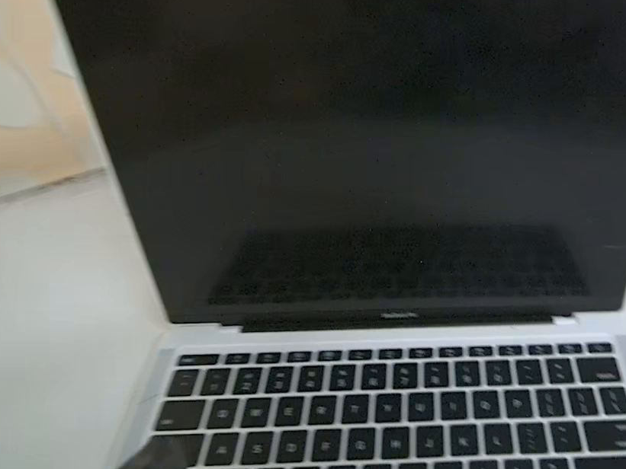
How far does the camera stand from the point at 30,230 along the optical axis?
485mm

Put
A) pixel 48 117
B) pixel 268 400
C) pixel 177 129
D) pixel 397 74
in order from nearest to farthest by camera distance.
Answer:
pixel 397 74 < pixel 177 129 < pixel 268 400 < pixel 48 117

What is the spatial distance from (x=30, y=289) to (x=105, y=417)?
0.444ft

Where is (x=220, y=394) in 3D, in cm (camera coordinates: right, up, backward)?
(-4.9, -8.7, -33.9)

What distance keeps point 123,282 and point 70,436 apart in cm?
10.7

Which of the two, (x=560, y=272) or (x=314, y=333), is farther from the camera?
(x=314, y=333)

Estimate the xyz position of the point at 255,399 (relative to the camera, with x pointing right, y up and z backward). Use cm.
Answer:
(-2.8, -8.9, -33.1)

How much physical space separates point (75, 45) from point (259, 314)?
184 millimetres

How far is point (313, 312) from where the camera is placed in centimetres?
35.6

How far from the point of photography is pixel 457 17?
0.217 m

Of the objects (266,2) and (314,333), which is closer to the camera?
(266,2)

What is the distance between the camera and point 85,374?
0.373m

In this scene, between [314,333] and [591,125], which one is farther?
[314,333]

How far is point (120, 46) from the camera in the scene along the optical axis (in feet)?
0.845

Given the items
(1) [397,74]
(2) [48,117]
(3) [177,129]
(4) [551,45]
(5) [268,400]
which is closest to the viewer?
(4) [551,45]

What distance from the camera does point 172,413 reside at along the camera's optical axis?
0.338 m

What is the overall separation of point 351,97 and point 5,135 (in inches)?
14.85

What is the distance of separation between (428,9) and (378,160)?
0.267 feet

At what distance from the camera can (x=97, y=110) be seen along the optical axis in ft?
0.928

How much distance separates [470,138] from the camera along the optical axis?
0.834ft

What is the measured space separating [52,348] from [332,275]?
0.627ft

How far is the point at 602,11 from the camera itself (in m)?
0.198

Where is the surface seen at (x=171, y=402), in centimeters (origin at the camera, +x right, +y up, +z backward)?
(-7.6, -9.0, -34.3)
